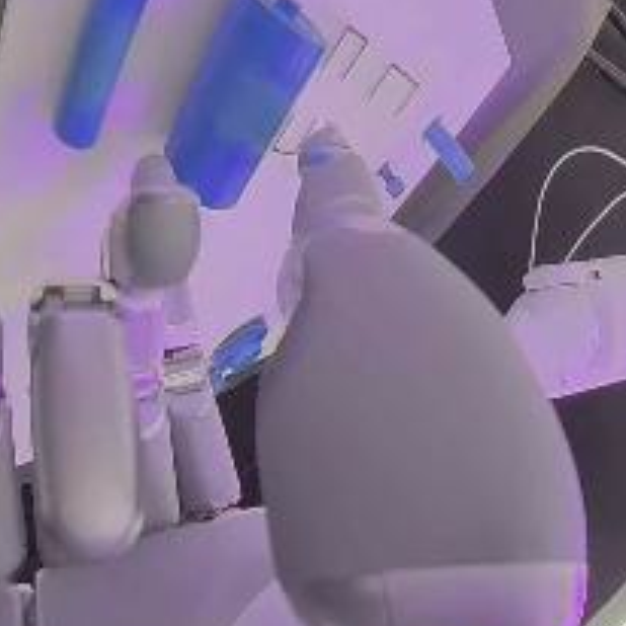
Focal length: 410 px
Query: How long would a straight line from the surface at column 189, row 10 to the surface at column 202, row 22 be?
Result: 0.7 cm
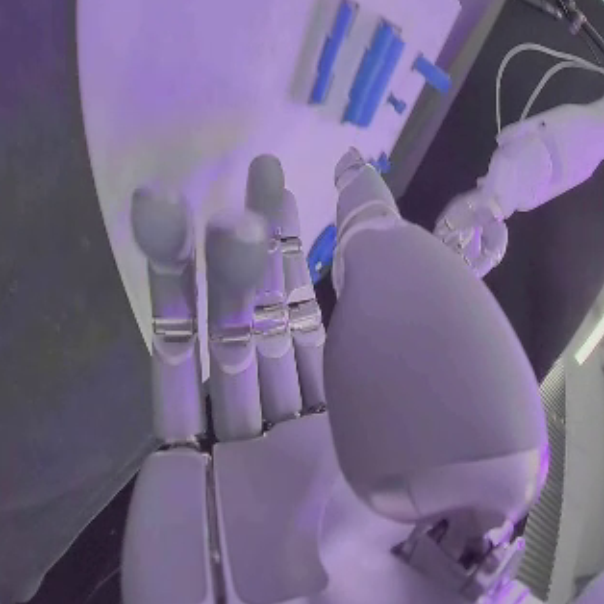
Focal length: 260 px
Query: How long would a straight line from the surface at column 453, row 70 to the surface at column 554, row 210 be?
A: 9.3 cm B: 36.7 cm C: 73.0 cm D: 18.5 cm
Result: C
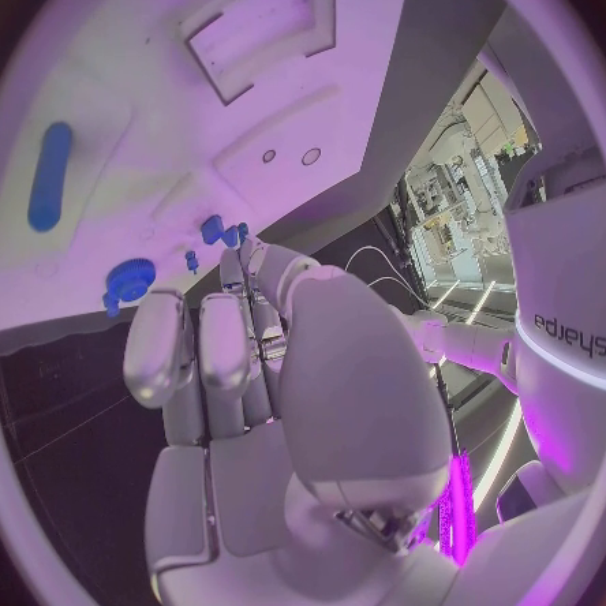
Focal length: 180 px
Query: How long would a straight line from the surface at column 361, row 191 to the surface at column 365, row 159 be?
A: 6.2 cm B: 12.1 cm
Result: B
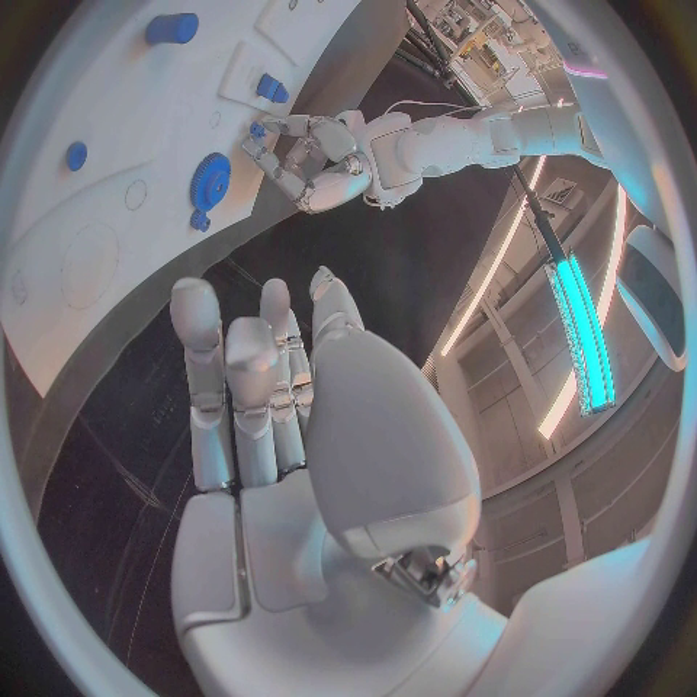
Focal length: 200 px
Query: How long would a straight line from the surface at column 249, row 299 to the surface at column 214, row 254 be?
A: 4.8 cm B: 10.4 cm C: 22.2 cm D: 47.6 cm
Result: D
